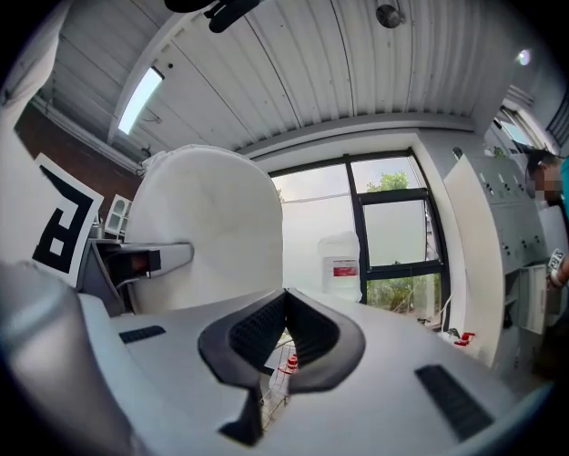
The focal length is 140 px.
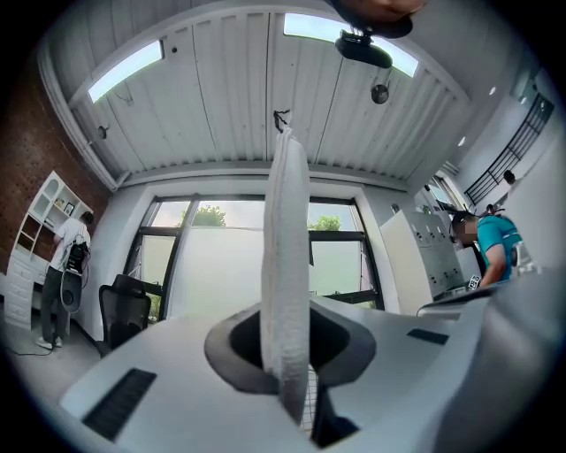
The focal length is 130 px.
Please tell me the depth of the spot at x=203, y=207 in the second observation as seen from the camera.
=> Somewhere near 1.90 m.
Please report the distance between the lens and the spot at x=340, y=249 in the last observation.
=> Approximately 1.67 m.
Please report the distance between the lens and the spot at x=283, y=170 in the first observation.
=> Approximately 2.02 m.
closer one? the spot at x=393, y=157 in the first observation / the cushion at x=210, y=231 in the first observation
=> That's the cushion at x=210, y=231 in the first observation.
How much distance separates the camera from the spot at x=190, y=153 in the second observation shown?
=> About 1.58 m.
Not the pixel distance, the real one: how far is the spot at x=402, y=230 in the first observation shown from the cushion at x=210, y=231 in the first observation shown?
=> Around 1.69 m, point to point.
